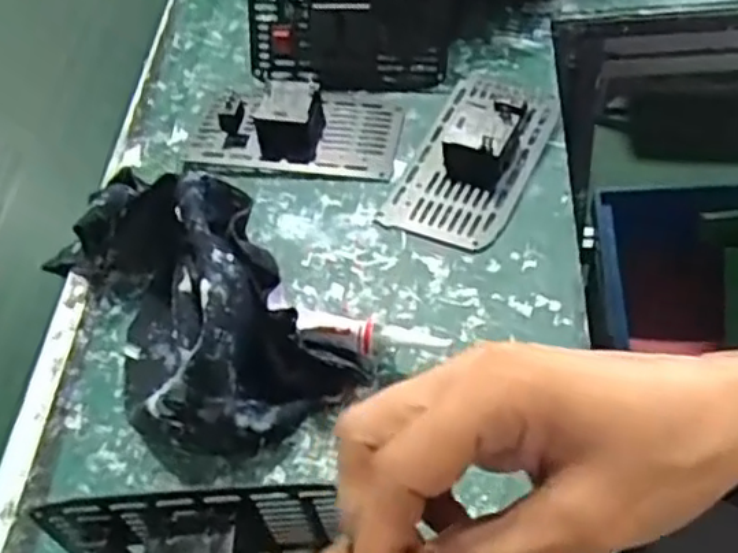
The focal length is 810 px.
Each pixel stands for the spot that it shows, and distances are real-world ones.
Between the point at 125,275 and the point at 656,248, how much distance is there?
0.771 m

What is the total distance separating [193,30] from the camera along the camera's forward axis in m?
0.603

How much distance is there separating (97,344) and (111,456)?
0.228ft

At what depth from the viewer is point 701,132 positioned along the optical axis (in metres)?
1.381

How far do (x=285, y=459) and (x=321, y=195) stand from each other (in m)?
0.170

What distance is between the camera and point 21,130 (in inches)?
94.98

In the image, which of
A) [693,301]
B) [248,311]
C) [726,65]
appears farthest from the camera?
[693,301]

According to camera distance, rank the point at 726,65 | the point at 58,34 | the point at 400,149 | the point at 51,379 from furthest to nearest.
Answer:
the point at 58,34, the point at 726,65, the point at 400,149, the point at 51,379

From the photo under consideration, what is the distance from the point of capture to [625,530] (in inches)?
8.77

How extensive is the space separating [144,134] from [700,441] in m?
0.418

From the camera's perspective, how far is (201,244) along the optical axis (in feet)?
1.261

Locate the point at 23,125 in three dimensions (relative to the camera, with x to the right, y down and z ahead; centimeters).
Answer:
(-100.1, -44.0, 240.9)

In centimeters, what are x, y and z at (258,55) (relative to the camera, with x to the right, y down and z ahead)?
(-7.4, -14.8, 55.0)

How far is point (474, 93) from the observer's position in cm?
52.4

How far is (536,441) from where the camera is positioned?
231 mm

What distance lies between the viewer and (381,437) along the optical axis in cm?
24.9

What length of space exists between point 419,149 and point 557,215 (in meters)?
0.097

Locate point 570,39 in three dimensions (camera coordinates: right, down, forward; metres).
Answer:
(0.145, -0.171, 0.580)

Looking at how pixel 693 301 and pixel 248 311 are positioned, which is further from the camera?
pixel 693 301

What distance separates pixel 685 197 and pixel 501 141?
712 millimetres

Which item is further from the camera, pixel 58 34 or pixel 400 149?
pixel 58 34

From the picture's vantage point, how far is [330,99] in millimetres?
537

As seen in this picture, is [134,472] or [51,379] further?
[51,379]
